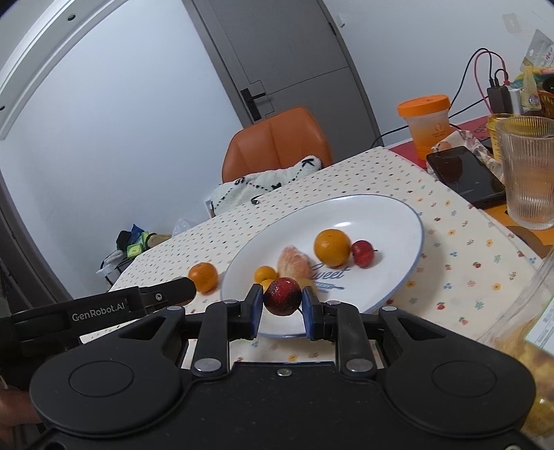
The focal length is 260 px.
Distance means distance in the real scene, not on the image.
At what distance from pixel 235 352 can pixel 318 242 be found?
135 mm

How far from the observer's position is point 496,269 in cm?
16.0

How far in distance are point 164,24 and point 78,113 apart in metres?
0.98

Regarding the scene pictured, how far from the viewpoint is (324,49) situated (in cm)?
143.4

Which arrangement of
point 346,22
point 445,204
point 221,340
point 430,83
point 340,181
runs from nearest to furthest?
1. point 221,340
2. point 445,204
3. point 340,181
4. point 430,83
5. point 346,22

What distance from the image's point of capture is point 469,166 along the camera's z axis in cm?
28.7

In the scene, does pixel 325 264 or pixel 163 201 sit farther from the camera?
pixel 163 201

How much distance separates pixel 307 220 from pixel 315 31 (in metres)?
1.70

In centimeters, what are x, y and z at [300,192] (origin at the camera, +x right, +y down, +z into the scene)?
(3.2, -7.3, 51.7)

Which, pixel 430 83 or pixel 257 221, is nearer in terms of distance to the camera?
pixel 257 221

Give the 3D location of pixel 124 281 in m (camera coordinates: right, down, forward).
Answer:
(-0.379, 0.125, 0.518)

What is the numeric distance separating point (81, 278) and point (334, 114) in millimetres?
2845

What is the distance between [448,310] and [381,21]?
4.308 feet

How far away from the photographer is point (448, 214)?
246 mm

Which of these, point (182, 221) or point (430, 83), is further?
point (182, 221)

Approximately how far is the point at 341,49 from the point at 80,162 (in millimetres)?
2206

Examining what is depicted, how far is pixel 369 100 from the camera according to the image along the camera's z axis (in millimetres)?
1573

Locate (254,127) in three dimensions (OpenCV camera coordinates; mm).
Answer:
(-127, -432, 1040)

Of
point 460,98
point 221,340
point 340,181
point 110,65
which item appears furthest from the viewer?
point 110,65

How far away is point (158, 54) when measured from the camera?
1.35m

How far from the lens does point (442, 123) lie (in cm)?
35.2

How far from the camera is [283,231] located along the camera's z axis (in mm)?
328

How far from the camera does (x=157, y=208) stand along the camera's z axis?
1839 mm
